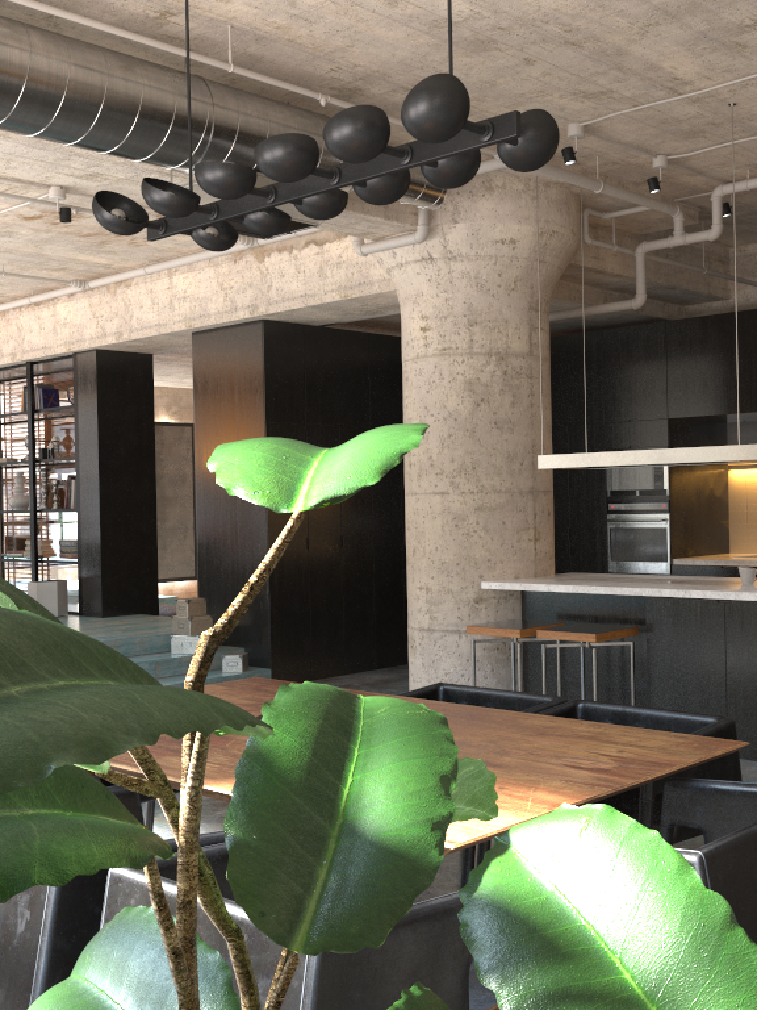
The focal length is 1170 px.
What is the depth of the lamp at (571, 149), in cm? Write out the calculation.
Endpoints: (577, 123), (567, 166)
Real span ≈ 27.1 cm
Span in the image = √((577 - 567)² + (166 - 123)²) = 44 px
Depth = focal length · real span / span in the image = 1170 · 27.1 / 44 = 720.6 cm
